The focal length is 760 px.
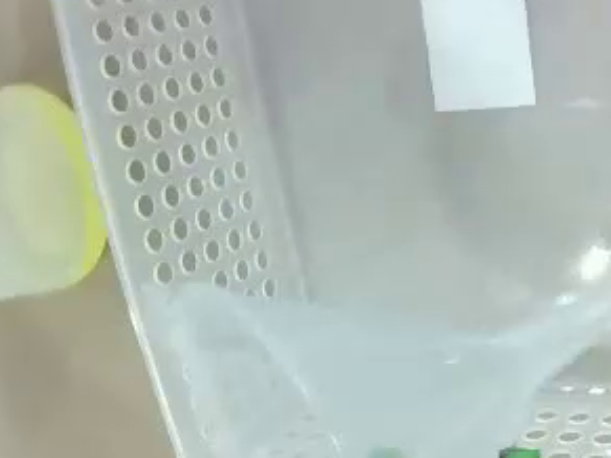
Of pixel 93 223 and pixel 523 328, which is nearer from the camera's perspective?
pixel 523 328

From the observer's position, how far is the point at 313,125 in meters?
0.28

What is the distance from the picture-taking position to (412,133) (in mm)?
261

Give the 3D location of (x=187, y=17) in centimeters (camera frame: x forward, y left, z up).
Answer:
(27.0, 4.4, 7.7)

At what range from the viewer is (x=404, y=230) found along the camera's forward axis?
0.898 ft

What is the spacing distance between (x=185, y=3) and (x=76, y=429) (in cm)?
28.8

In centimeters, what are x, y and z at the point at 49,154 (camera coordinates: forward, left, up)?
(33.2, 11.7, 3.5)

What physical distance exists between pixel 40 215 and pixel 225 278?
0.353ft

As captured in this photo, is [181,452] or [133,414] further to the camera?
[133,414]

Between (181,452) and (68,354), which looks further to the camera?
(68,354)

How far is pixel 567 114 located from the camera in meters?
0.23

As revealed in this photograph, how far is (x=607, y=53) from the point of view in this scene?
215 millimetres

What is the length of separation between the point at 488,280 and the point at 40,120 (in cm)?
21.4

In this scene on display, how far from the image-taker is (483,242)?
0.844 ft

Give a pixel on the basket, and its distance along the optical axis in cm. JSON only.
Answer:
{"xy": [143, 106], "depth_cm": 25.5}

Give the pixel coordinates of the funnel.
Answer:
(439, 360)

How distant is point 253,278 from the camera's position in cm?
29.2

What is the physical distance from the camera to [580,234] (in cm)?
23.6

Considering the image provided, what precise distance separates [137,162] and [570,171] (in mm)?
143
